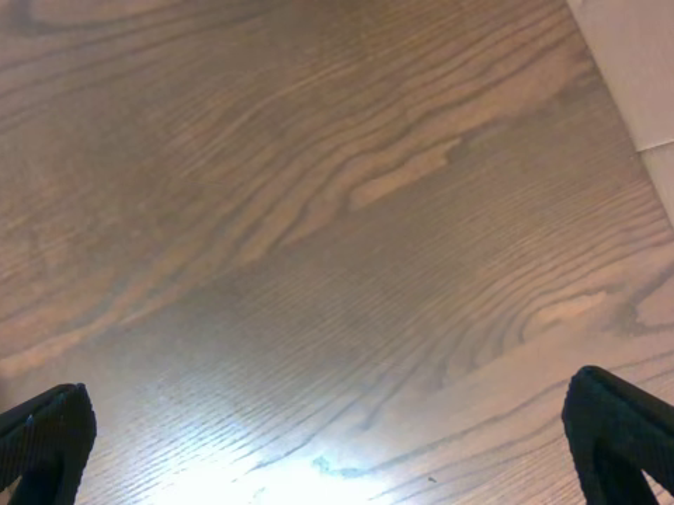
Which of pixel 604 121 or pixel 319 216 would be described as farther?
pixel 604 121

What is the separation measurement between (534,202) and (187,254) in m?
0.318

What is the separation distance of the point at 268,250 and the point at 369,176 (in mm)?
112

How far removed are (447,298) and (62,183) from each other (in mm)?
349

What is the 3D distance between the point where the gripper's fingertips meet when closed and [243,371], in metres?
0.313

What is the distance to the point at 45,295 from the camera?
36.7cm

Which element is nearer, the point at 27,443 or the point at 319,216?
the point at 27,443

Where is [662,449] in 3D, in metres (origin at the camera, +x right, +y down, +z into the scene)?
(0.049, 0.030, 0.072)

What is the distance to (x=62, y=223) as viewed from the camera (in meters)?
0.370

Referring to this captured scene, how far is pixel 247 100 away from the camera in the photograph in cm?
39.4

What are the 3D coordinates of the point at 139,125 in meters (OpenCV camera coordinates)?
(-0.169, -0.109, 0.380)

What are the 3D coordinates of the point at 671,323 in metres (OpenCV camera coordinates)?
(0.320, 0.068, 0.451)

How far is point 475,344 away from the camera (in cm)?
42.2

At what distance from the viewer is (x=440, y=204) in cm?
41.9

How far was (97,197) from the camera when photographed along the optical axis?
37.4 centimetres

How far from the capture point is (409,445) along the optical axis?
0.412 m

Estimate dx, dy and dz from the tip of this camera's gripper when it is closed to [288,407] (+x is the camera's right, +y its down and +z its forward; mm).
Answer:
(-37, 101, 301)

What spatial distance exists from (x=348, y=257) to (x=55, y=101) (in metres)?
0.284

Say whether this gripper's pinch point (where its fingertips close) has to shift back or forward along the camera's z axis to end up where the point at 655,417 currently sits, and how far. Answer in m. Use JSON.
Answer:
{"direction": "back", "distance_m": 0.020}

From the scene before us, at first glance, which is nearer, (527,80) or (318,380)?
(318,380)

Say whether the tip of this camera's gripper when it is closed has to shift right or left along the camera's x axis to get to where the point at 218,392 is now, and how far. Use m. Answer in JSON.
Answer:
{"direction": "left", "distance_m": 0.097}

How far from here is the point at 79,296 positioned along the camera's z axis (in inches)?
14.61

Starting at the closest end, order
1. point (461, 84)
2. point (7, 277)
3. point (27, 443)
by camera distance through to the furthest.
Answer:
1. point (27, 443)
2. point (7, 277)
3. point (461, 84)

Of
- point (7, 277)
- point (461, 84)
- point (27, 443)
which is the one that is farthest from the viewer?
point (461, 84)

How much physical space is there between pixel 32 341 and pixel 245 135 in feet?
0.820

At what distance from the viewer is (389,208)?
41.2 centimetres

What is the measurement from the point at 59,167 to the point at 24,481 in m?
0.361
